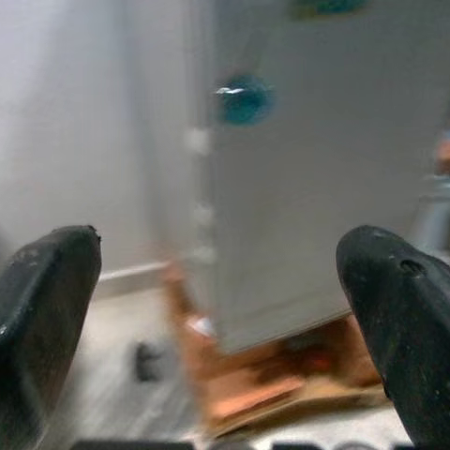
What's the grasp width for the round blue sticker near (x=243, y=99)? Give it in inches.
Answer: 2.7 inches.
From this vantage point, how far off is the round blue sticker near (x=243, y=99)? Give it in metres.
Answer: 0.470 metres.
